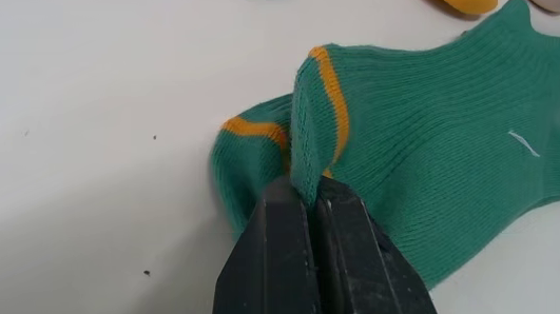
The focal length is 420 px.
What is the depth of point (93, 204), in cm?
10.1
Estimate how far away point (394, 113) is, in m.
0.141
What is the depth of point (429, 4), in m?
0.247
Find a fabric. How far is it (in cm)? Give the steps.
Position in the image: (449, 137)
Edges: (384, 48), (442, 278)
Span in the image = sqrt((442 - 384)^2 + (278 - 48)^2) = 237 px
Real span ≈ 7.9 cm
Depth = focal length * real span / span in the image = 420 * 7.9 / 237 = 14.0 cm
